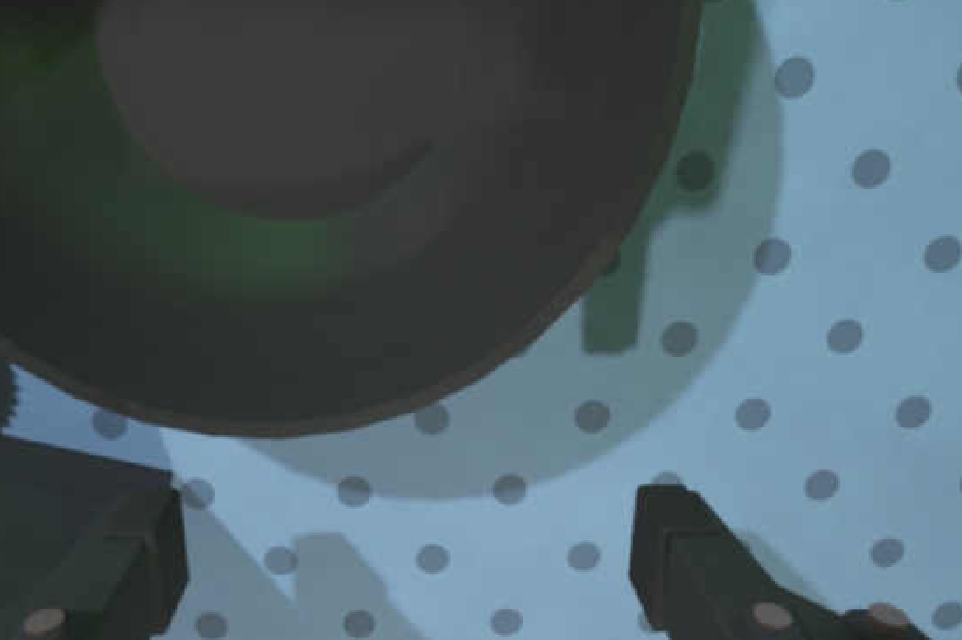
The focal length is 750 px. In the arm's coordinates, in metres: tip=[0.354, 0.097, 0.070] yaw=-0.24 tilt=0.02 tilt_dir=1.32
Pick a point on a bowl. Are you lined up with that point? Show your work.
Bowl: pixel (264, 132)
Going straight down, the gripper lands at: (408, 445)
Error right in the picture: about -0.028 m
Error up in the picture: about 0.069 m
Picture right, in the arm's axes = (cos(yaw), sin(yaw)) = (cos(-0.24), sin(-0.24)) = (0.971, -0.238)
Picture up, in the arm's axes = (-sin(yaw), cos(yaw)) = (0.238, 0.971)
Move = error right * picture right + error up * picture up = -0.028 * (0.971, -0.238) + 0.069 * (0.238, 0.971) = (-0.011, 0.074) m
Goal = tip + move = (0.354, 0.097) + (-0.011, 0.074) = (0.343, 0.171) m
Distance to move = sqrt((-0.011)^2 + 0.074^2) = 0.075 m
Lined up (within 0.02 m)? 0.075 >= 0.02, so no
